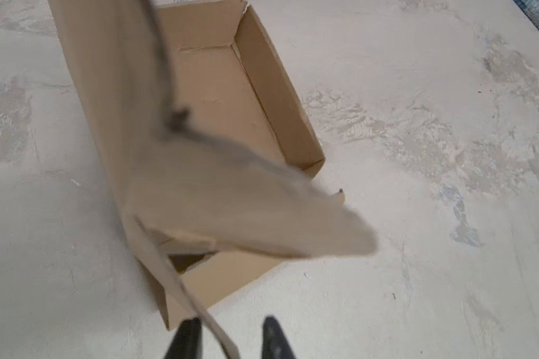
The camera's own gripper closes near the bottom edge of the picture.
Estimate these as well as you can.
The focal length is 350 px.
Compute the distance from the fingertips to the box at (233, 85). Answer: 26.9 cm
